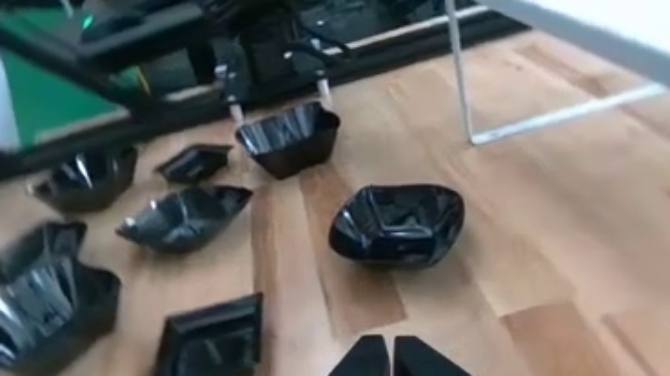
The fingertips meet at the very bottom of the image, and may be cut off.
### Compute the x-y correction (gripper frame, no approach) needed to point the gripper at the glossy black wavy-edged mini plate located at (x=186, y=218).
Left: 13.4 cm; down: 8.2 cm

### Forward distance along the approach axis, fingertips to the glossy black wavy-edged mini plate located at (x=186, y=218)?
35.8 cm

